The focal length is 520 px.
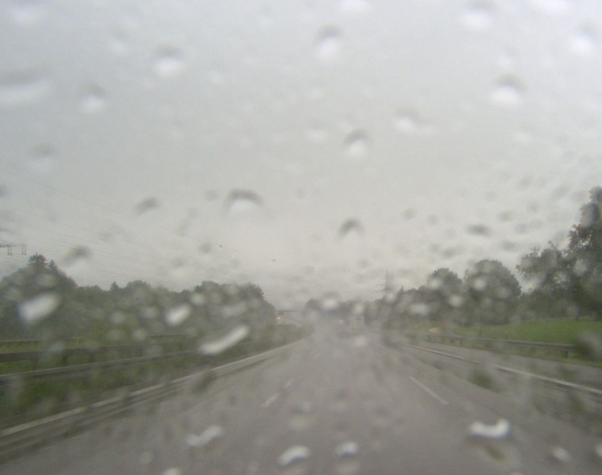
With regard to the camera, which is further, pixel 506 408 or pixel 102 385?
pixel 102 385

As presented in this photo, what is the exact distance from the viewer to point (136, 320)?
21.9 m

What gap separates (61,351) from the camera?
504 inches

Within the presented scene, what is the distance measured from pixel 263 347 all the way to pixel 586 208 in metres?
37.5

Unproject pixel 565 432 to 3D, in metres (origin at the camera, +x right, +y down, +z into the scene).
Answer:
(3.79, 2.75, 6.86)

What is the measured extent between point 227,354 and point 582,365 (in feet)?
55.7

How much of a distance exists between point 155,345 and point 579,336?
16891 millimetres

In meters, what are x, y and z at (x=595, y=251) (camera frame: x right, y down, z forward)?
(30.24, 1.58, 51.82)

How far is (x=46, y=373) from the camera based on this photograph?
38.0ft

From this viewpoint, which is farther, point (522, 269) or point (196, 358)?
point (522, 269)

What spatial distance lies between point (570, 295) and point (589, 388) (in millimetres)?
54856

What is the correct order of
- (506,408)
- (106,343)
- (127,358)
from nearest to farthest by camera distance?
(506,408)
(127,358)
(106,343)

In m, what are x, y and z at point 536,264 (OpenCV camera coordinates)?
(26.94, 3.27, 57.95)

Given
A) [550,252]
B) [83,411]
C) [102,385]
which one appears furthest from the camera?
[550,252]

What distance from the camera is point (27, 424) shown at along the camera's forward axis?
28.9 ft

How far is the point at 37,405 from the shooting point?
419 inches

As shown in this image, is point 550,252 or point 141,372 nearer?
point 141,372

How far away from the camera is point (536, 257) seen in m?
58.9

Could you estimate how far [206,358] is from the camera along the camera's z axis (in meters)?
23.3

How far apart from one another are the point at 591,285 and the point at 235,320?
40716mm

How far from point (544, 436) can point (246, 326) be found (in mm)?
38578

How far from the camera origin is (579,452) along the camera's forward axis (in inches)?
226

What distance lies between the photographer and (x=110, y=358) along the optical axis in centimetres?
1554
